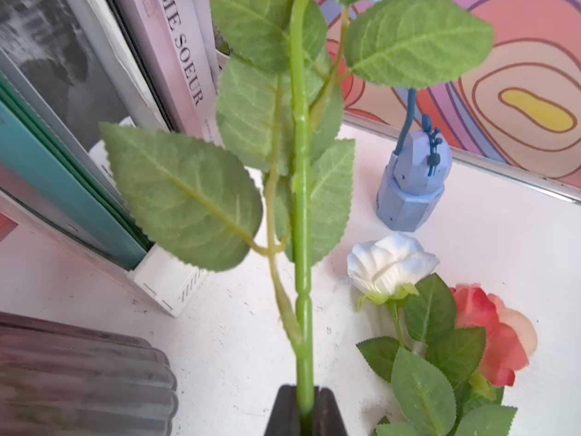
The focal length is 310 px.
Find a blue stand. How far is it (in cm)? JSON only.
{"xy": [409, 187], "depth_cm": 30.8}
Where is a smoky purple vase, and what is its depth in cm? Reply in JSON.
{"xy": [4, 413], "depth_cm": 12.4}
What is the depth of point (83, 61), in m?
0.166
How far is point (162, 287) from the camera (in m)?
0.252
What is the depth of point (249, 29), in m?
0.100
